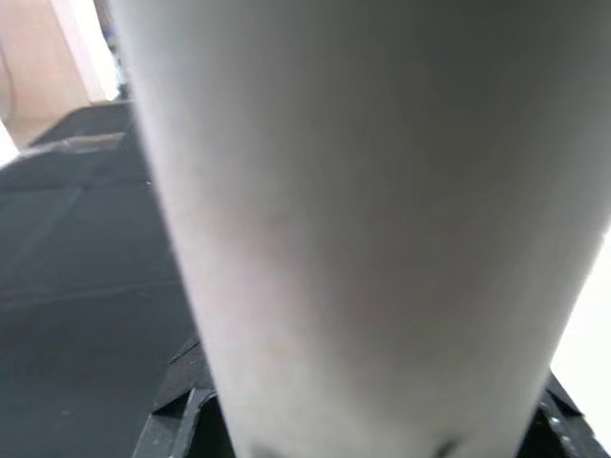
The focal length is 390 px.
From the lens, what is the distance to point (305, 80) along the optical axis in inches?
1.59

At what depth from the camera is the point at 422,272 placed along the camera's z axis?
1.87 inches

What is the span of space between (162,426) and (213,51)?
5.5cm

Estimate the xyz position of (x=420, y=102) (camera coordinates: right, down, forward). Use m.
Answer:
(0.012, -0.013, 0.040)

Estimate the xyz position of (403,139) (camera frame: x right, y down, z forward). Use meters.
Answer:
(0.011, -0.010, 0.042)

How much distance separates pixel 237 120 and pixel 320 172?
11 millimetres

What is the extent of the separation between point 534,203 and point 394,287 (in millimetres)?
19

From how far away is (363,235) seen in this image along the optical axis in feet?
0.152

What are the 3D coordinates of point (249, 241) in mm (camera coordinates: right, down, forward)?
(-7, 2, 50)

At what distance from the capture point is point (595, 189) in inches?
1.84

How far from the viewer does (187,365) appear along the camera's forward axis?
0.069 metres

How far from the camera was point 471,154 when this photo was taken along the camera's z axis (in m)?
0.042

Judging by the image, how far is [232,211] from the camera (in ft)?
0.162

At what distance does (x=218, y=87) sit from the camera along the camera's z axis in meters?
0.042

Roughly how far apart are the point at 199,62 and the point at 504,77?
0.032m

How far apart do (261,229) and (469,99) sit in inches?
1.10

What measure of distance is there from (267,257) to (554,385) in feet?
0.183

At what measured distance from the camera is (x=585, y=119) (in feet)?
0.137
